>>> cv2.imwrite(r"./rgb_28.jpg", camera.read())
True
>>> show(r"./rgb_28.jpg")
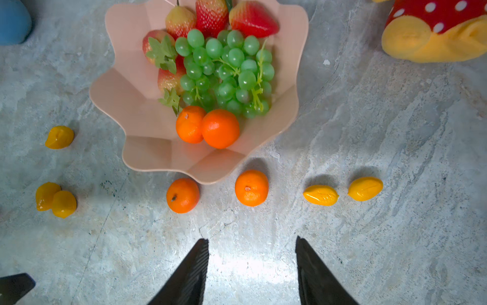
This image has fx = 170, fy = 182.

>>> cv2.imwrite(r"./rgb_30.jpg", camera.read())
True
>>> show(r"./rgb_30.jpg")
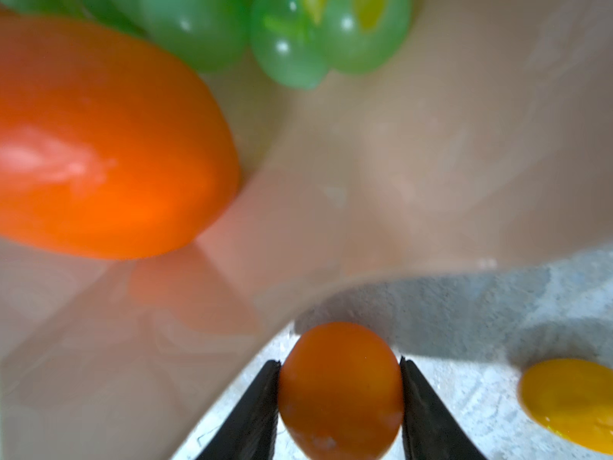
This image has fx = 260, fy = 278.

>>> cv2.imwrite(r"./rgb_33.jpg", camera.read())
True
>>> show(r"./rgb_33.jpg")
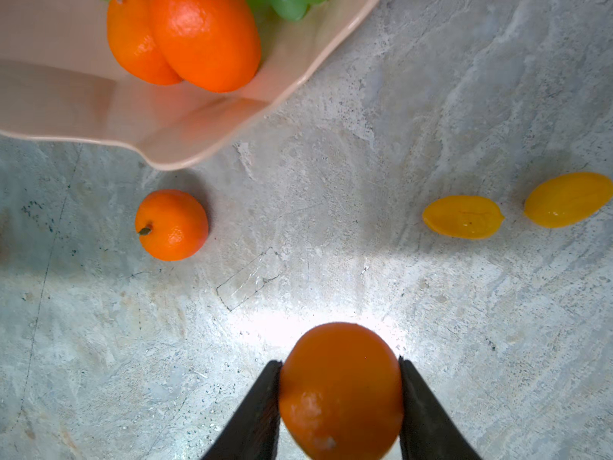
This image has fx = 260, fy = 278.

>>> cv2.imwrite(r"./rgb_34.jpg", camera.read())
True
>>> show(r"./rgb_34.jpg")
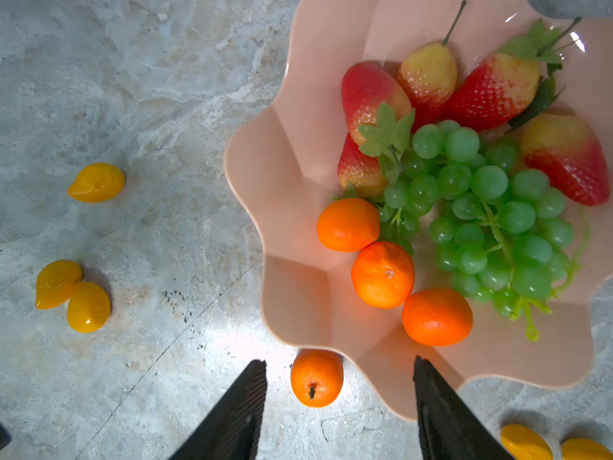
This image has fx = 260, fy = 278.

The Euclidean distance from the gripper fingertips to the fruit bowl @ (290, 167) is 12.5 centimeters.
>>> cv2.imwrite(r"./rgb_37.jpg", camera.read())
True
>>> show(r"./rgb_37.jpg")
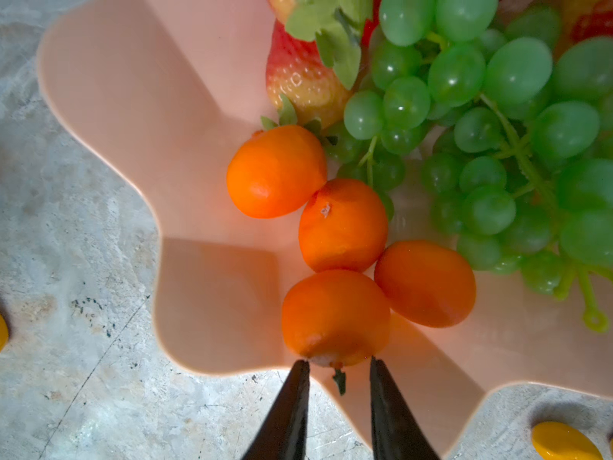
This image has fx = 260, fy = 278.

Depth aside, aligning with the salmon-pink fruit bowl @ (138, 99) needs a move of 7.4 centimeters left and 8.4 centimeters up.
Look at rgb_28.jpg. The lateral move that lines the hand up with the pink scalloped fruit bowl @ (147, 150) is 11.6 centimeters left.
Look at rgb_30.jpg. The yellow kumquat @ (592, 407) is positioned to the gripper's right.
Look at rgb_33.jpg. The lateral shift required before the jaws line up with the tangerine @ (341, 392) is 0.2 centimeters right.
